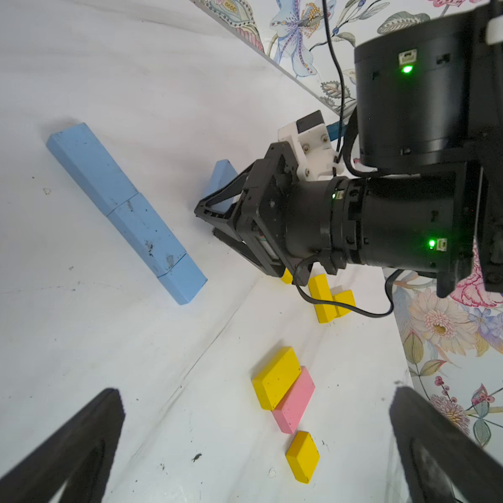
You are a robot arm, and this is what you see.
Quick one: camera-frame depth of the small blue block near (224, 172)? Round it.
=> 12 in.
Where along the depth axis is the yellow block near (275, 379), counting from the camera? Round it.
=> 11 in.
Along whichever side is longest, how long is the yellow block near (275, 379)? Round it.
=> 2 in.
